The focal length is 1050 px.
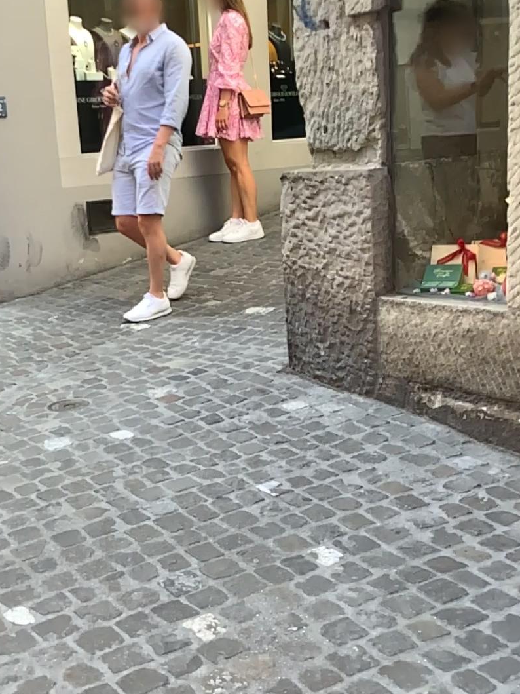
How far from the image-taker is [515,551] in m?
2.85

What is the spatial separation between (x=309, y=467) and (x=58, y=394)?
1381 mm

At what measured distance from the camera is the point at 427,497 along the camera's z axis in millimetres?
3177

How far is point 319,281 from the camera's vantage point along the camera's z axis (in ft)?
13.5

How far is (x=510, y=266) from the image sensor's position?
339 centimetres

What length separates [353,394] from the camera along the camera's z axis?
161 inches

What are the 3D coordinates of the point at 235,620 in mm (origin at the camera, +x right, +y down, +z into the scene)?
(-59, 668, 2536)

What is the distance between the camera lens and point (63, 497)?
10.8ft

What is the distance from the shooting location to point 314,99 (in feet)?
13.3

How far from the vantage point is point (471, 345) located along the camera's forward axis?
362 centimetres

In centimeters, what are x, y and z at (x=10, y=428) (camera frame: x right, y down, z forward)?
(-96, 31, 396)

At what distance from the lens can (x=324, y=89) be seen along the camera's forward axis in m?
4.00

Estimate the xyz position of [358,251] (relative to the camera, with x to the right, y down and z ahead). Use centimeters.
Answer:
(37, -35, 396)

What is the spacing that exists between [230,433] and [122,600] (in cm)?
119
